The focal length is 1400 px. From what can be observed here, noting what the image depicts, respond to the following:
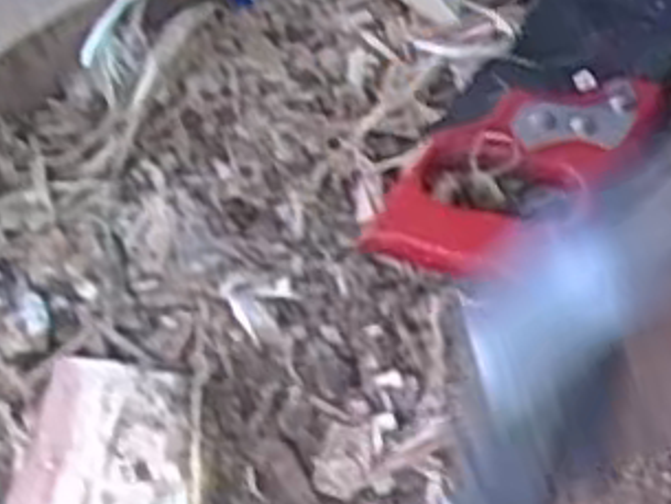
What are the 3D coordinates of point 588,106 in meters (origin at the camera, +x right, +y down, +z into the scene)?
(0.119, -0.069, 0.654)

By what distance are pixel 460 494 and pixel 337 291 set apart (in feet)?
0.392

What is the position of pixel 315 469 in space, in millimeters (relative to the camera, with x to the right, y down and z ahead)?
(-8, 92, 594)

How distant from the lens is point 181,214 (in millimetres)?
679

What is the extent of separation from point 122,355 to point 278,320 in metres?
0.073

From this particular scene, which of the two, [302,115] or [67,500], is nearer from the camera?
[67,500]

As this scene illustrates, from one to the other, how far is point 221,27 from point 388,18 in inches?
3.42

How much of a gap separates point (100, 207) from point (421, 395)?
0.191 meters

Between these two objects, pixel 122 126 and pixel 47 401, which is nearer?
pixel 47 401

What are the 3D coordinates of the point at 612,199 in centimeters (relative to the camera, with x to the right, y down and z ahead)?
(13.0, -2.5, 64.8)

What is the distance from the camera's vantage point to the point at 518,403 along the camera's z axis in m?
0.250

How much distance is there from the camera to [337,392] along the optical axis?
2.020ft

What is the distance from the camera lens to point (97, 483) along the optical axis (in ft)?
1.979

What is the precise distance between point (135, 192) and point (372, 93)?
0.128m

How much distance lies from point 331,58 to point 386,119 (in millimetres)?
48

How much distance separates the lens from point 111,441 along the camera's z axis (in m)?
0.610

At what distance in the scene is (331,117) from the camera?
0.703 m

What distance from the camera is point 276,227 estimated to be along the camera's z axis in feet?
2.201

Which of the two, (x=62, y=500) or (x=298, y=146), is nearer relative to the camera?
(x=62, y=500)

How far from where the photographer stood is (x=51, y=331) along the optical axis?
2.149ft

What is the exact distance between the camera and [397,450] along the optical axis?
594 millimetres
